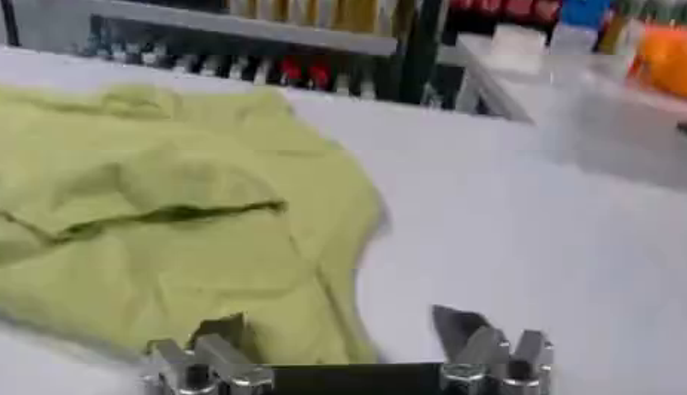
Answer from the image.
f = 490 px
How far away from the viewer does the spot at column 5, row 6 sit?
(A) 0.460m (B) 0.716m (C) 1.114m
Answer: (C)
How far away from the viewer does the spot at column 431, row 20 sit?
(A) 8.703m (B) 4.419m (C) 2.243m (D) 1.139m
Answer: (D)
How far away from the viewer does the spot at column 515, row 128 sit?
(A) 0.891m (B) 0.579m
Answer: (B)
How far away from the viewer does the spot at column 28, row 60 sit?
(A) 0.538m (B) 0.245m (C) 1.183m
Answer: (A)
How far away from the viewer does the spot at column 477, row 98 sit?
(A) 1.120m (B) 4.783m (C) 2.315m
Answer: (A)
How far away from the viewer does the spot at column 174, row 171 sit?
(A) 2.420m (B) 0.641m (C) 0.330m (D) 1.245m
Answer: (C)
